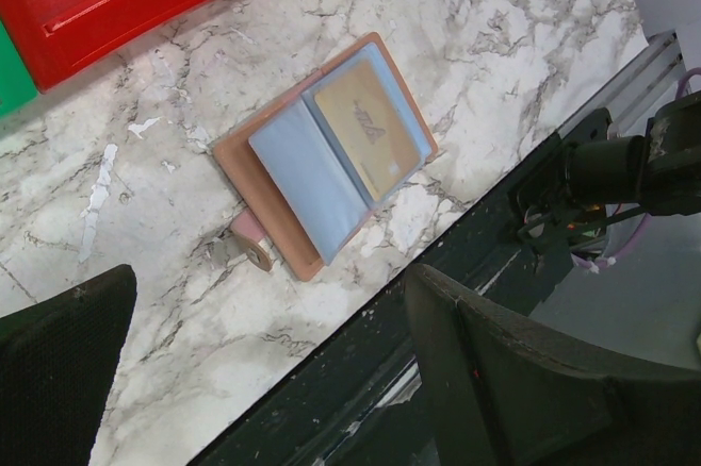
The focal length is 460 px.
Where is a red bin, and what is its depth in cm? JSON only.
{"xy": [60, 11], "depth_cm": 19.0}
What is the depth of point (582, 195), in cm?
44.3
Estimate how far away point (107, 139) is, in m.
0.24
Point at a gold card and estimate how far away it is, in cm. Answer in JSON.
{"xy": [355, 104], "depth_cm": 31.5}
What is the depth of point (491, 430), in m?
0.09
